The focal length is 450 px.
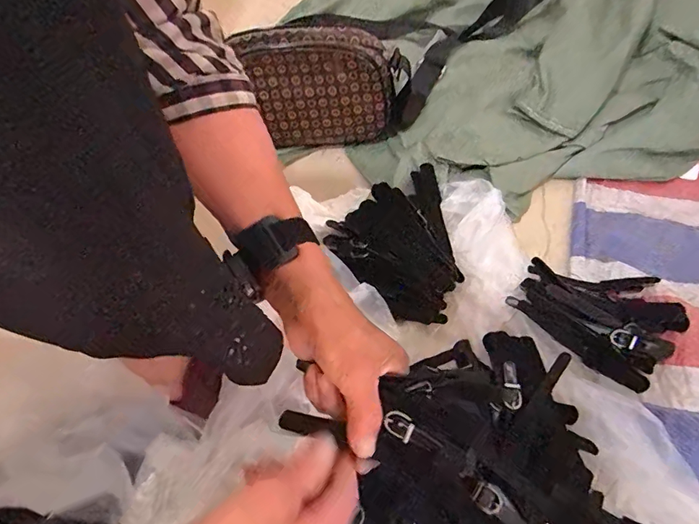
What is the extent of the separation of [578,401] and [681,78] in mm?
458

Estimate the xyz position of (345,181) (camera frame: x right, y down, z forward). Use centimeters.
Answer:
(-0.4, -10.8, 59.8)

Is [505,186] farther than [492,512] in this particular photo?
Yes

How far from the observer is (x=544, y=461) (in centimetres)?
34.7

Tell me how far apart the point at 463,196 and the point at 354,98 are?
0.18 meters

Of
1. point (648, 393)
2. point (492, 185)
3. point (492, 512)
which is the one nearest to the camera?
point (492, 512)

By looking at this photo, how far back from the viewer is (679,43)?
0.57 meters

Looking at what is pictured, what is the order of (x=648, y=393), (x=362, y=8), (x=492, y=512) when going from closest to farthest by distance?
(x=492, y=512), (x=648, y=393), (x=362, y=8)

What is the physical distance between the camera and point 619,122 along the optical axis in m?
0.55

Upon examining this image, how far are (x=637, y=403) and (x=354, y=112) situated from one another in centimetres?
44.9

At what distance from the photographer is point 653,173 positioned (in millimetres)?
526

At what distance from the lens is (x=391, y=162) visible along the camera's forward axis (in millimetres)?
597

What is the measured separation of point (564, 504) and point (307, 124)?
490 millimetres

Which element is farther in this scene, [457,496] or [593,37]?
[593,37]

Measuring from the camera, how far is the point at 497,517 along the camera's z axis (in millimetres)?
322

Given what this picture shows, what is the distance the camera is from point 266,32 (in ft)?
1.74

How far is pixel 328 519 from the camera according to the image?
0.26 m

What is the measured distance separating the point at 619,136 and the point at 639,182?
0.214ft

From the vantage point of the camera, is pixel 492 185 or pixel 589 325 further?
pixel 492 185

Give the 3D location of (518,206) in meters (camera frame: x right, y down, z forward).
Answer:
(0.207, -0.069, 0.535)

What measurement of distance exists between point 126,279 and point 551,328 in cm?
36.8

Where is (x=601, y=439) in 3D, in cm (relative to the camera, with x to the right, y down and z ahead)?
(20.6, 14.6, 35.4)

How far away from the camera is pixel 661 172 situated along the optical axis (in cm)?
52.4
